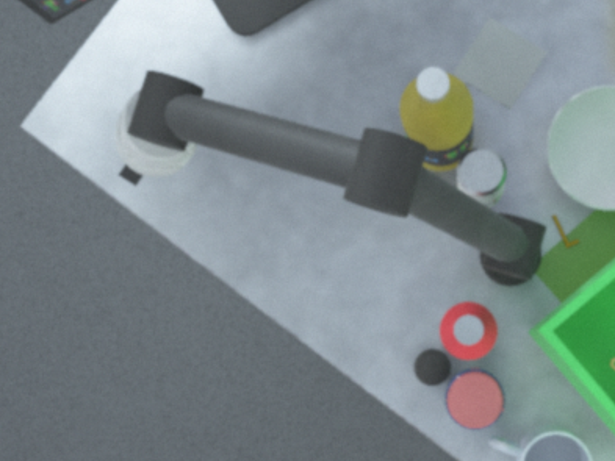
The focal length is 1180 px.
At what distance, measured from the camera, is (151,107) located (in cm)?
104.6

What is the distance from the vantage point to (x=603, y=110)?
1.342m

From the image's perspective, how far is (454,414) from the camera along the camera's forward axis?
4.097 feet

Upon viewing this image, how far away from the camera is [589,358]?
1.329 meters

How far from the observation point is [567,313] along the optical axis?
1.125m

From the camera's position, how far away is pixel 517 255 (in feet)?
3.878
